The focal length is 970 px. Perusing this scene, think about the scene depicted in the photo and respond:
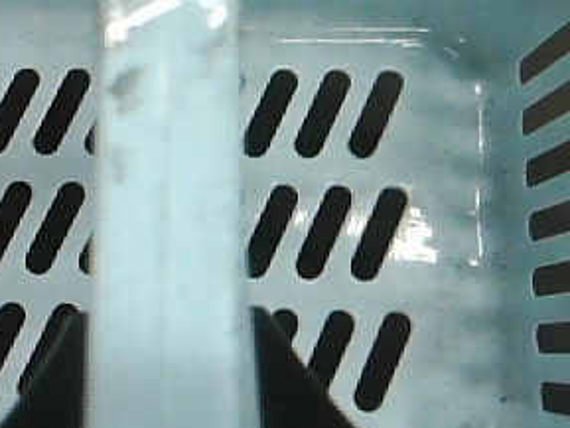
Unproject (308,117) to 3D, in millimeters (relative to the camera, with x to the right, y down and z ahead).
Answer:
(8, -33, 338)

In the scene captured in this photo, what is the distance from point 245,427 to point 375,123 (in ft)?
0.873

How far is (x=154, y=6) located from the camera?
91 millimetres

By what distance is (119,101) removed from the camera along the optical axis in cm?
9.0

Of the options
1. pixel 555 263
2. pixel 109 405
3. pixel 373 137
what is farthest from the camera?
pixel 373 137

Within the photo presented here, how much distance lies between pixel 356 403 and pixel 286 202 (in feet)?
0.225

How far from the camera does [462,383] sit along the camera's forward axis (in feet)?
1.073

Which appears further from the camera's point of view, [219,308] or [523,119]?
[523,119]

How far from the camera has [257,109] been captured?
0.336m

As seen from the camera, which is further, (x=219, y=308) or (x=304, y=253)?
(x=304, y=253)

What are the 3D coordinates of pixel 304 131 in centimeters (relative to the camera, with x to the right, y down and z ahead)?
(0.7, -2.9, 33.7)

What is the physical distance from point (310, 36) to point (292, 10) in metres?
0.012

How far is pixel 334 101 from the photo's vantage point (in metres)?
0.339

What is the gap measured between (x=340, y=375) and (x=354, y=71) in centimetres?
10.3

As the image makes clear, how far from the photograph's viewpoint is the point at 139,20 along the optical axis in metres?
0.091

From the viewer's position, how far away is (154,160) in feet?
0.292

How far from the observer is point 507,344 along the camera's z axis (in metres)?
0.330

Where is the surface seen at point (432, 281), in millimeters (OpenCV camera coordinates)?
(48, 22, 332)

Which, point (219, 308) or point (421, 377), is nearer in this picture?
point (219, 308)

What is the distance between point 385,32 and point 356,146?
0.042m

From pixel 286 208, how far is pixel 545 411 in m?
0.100

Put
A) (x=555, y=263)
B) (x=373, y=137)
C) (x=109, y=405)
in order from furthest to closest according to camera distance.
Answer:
1. (x=373, y=137)
2. (x=555, y=263)
3. (x=109, y=405)

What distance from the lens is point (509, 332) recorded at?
0.330 meters
